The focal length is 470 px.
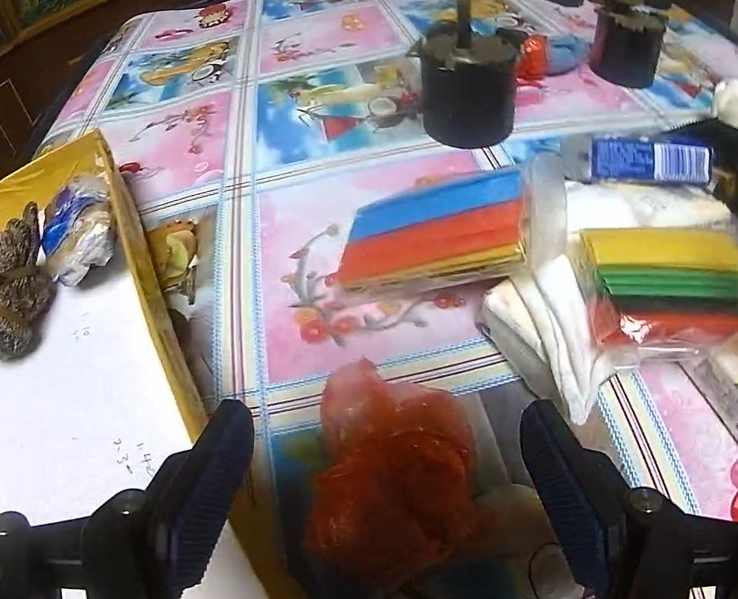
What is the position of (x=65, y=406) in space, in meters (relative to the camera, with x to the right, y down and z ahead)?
(-0.144, 0.052, 0.183)

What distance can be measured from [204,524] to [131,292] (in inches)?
6.85

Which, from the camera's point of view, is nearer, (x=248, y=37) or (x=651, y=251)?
(x=651, y=251)

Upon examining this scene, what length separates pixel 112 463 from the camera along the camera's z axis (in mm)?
167

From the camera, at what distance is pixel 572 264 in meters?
0.161

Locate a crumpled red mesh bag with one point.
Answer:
[412, 537]

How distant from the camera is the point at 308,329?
0.669ft

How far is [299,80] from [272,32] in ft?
0.465

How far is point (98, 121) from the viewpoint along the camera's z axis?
34.3cm

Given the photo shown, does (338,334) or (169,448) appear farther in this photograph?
(338,334)

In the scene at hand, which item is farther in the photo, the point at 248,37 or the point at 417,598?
the point at 248,37

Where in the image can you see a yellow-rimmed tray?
(140,257)

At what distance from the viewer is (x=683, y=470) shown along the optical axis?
5.62 inches

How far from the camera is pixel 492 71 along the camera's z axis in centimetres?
22.5

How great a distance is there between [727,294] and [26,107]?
64.90 inches

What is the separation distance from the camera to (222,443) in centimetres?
9.6

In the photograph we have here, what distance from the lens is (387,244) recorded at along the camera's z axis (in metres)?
0.195

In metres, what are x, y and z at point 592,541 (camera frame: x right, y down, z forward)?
(0.038, 0.042, 0.066)

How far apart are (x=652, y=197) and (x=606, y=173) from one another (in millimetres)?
26
